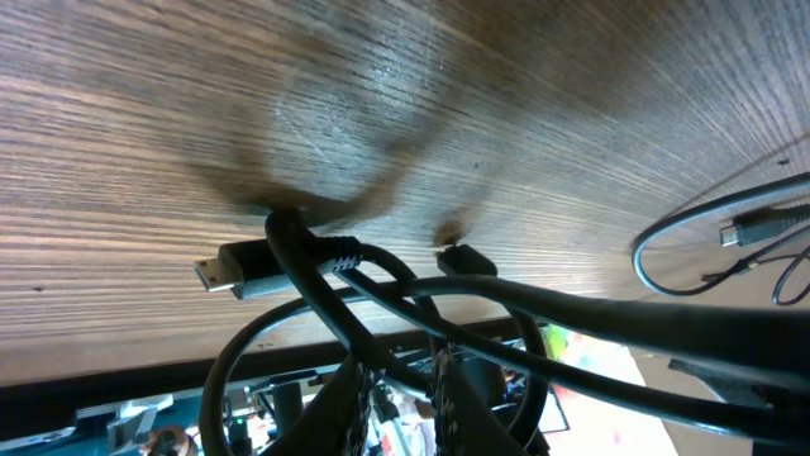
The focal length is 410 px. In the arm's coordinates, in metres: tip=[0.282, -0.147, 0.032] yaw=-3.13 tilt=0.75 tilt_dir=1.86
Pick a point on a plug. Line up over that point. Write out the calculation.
Plug: pixel (243, 271)
Spot straight below the gripper: (400, 370)
Offset right in the image ≈ -0.032 m
Offset up in the image ≈ 0.004 m
Image right, in the arm's axes = (cos(yaw), sin(yaw)) = (cos(-3.13), sin(-3.13)) = (-1.000, -0.012)
Image up, in the arm's axes = (-sin(yaw), cos(yaw)) = (0.012, -1.000)
Move = offset right × image right + offset up × image up = -0.032 × (-1.000, -0.012) + 0.004 × (0.012, -1.000) = (0.032, -0.004) m
Target = tip + move = (0.282, -0.147) + (0.032, -0.004) = (0.314, -0.151) m
Distance to move = √(0.032² + (-0.004)²) = 0.032 m
Lined up before the move (within 0.02 m)? 0.032 ≥ 0.02, so no
